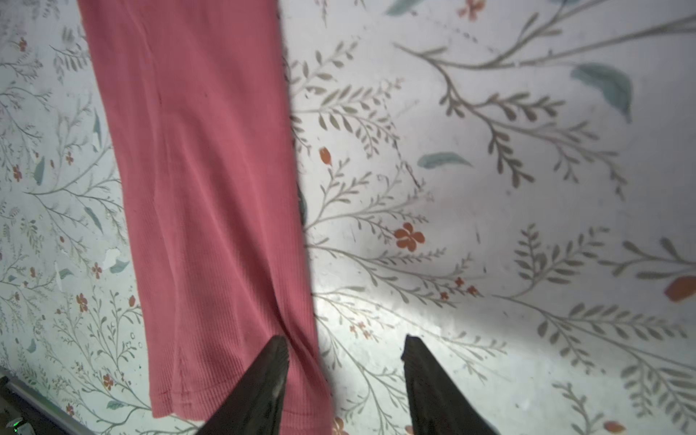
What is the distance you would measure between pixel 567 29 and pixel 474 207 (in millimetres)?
75

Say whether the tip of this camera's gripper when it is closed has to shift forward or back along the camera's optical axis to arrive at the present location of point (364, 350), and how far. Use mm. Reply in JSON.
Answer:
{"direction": "forward", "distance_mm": 45}

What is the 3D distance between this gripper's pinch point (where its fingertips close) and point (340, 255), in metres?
0.05

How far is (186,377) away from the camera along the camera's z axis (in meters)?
0.17

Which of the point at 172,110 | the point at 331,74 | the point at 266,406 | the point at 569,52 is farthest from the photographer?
the point at 172,110

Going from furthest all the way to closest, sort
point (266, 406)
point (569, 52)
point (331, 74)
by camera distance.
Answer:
1. point (331, 74)
2. point (569, 52)
3. point (266, 406)

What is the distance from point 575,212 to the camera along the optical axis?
0.10 m

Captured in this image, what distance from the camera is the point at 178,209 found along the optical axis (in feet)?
0.54

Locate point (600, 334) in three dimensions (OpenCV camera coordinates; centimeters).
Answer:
(10.7, 4.8, 10.2)

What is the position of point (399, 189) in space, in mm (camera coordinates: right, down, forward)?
(28, -11, 126)

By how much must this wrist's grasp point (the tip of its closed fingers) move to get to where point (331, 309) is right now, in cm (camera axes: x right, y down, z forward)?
(-0.8, 0.4, 5.1)

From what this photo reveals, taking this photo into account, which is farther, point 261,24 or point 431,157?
point 261,24

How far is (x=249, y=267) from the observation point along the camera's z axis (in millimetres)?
153

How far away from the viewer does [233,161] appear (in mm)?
152

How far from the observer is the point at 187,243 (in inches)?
6.50

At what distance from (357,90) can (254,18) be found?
76mm

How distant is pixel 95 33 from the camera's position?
0.19m

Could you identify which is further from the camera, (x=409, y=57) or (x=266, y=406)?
(x=409, y=57)

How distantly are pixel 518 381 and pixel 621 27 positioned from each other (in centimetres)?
14.4

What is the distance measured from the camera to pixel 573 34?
97 millimetres

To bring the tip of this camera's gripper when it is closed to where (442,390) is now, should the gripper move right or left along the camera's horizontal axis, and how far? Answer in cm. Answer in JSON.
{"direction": "right", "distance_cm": 2.7}

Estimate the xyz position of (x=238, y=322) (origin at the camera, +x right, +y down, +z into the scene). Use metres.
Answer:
(-0.072, 0.069, 0.163)

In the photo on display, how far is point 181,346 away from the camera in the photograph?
16.6cm

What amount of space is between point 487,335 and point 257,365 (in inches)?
4.12

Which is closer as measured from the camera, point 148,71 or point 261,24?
point 261,24

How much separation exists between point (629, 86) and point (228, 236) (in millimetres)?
201

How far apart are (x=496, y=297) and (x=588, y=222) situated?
0.05 m
